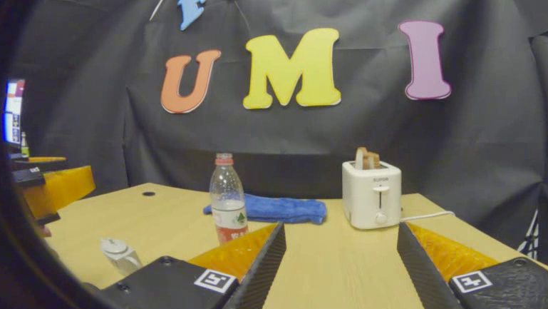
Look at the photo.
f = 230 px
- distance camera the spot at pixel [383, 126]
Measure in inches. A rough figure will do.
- 23in.
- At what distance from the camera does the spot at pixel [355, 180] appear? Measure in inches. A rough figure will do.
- 18in.
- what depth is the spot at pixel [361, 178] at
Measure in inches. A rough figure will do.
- 17in.
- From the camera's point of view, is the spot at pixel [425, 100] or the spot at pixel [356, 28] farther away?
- The spot at pixel [356, 28].
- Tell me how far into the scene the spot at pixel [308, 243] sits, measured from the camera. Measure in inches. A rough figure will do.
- 18in.
